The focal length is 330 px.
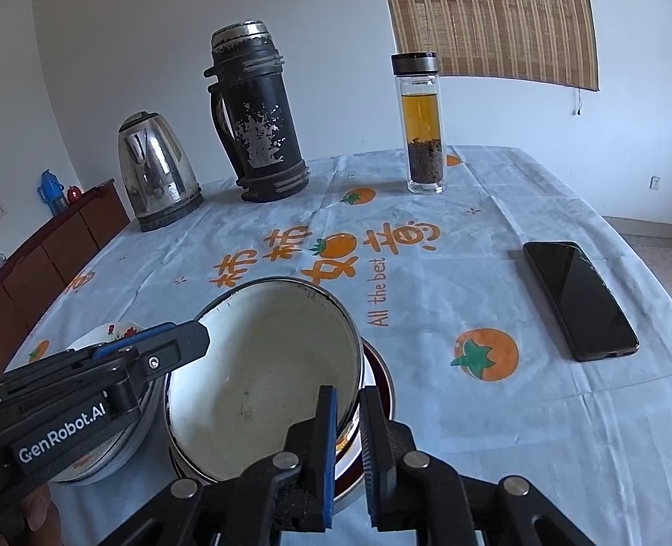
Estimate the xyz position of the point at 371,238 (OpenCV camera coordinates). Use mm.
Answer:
(42, -41, 393)

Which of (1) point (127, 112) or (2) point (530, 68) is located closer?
(2) point (530, 68)

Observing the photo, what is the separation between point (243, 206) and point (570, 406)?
0.565 m

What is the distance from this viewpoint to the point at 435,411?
0.198 metres

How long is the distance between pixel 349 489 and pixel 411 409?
0.098m

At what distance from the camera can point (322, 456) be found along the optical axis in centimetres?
7.9

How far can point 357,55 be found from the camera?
1.426m

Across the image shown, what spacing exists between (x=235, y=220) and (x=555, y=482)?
53.5 centimetres

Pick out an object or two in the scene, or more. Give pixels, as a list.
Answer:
- red-rimmed plate (381, 369)

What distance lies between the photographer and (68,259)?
64.73 inches

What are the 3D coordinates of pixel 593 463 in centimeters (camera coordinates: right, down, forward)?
(16.6, 11.5, 13.3)

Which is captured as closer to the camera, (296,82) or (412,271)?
(412,271)

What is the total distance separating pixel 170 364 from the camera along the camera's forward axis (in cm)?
12.7

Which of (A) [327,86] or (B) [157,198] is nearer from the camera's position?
(B) [157,198]

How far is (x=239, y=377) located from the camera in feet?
0.560

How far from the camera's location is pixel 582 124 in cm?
135.2

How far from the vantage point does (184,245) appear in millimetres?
500

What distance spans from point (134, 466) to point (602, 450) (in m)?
0.345
